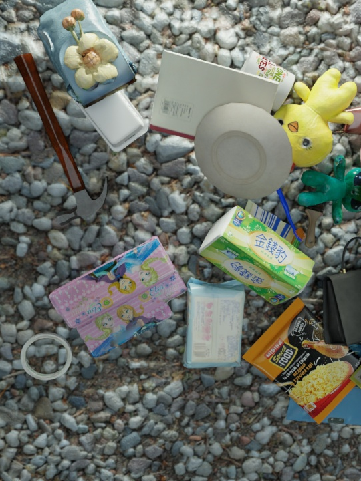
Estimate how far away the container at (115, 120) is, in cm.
109.8
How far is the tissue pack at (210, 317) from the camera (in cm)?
119.1
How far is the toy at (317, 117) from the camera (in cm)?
113.4
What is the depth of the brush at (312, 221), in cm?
119.1
